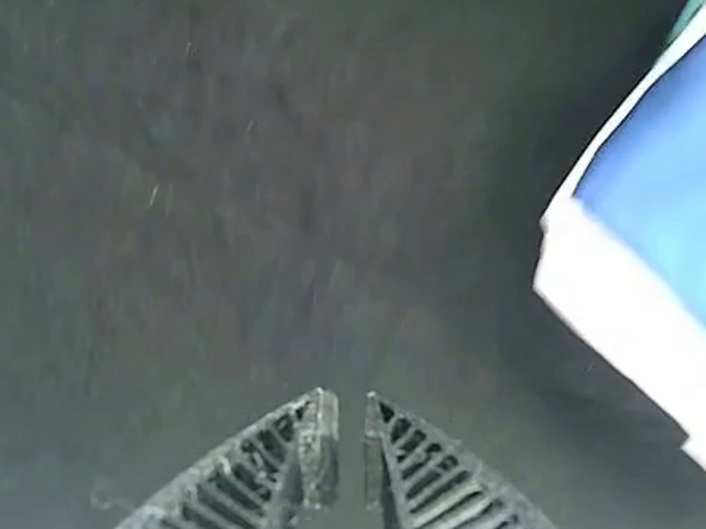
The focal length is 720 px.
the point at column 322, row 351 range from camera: 12.2 inches.
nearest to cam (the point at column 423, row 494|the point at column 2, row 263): The point at column 423, row 494.
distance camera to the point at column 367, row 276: 12.4 inches.
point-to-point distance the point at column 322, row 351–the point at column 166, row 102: 4.9 inches.
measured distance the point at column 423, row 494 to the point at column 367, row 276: 8.4 inches.
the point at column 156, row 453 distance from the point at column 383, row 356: 4.1 inches.
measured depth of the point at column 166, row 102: 12.2 inches.
